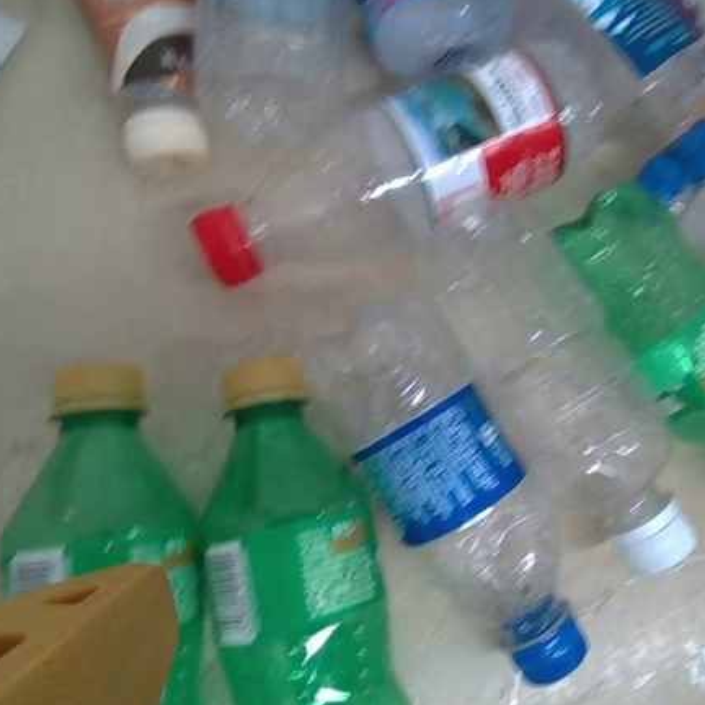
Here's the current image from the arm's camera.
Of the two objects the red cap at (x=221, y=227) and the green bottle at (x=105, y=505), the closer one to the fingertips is the green bottle.
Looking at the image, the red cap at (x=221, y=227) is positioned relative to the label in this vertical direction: up.
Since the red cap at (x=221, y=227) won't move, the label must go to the left in the image to meet it.
